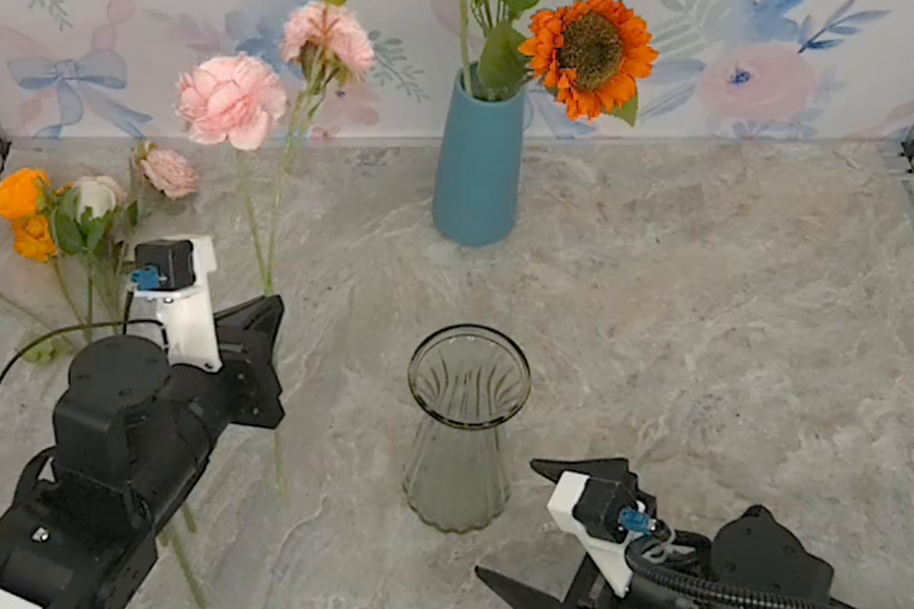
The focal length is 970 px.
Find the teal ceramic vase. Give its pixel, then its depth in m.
(478, 167), 1.090 m
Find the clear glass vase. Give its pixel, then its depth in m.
(457, 457), 0.909 m
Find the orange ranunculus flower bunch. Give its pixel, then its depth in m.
(20, 198), 1.116 m
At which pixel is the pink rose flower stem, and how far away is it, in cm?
(182, 180), 114.7 cm
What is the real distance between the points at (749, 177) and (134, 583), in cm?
92.3
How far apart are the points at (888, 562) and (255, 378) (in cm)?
63.5
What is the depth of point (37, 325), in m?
1.06
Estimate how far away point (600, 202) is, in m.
1.18
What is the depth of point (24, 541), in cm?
55.2
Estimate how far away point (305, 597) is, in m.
0.88
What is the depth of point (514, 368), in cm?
79.4
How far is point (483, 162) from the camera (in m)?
1.09
